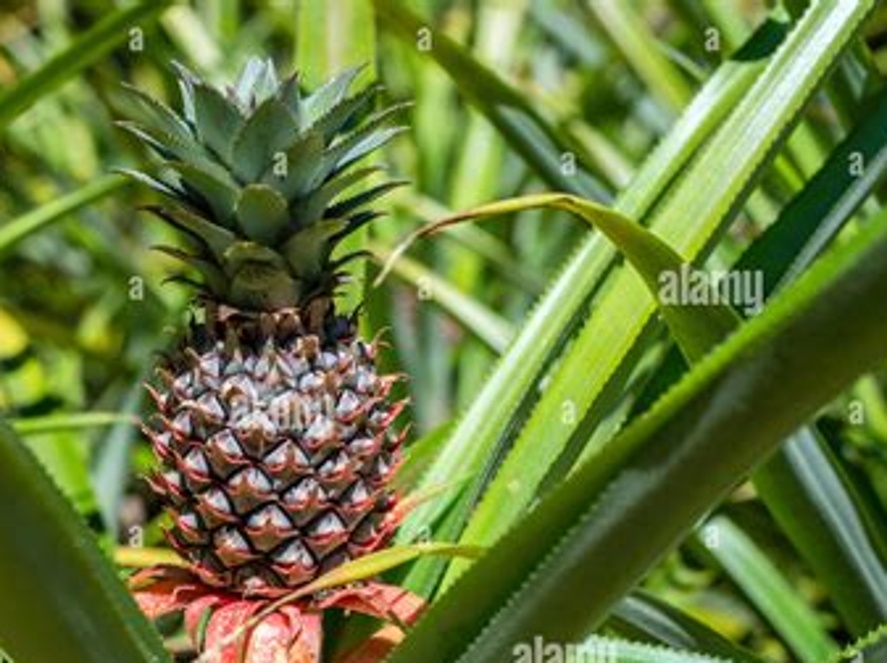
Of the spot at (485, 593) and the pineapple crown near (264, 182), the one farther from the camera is the pineapple crown near (264, 182).
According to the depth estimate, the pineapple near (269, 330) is 46.4 in from the camera.
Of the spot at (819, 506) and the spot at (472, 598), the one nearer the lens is the spot at (472, 598).
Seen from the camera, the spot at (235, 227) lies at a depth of 46.4 in.
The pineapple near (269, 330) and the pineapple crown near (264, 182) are 2.7 in apart.
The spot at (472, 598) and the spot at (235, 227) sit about 10.6 in from each other.
